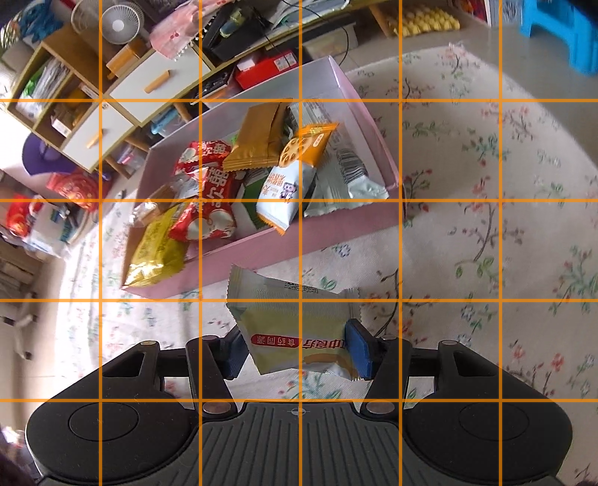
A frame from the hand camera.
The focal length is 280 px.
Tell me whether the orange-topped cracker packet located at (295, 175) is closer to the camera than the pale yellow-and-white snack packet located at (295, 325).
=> no
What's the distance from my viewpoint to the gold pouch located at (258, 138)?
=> Looks like 18.4 centimetres.
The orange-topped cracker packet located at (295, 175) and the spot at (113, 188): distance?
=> About 145.4 centimetres.
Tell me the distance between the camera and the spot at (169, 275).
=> Estimated at 18.4 centimetres.
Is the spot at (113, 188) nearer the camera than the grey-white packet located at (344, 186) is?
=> no
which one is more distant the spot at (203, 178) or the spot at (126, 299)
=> I'd go with the spot at (126, 299).
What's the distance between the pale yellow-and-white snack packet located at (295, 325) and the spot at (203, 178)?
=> Around 13.2 centimetres.
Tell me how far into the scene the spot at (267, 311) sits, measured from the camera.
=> It's about 10.3 centimetres away.
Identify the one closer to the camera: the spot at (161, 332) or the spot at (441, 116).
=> The spot at (441, 116) is the nearer one.
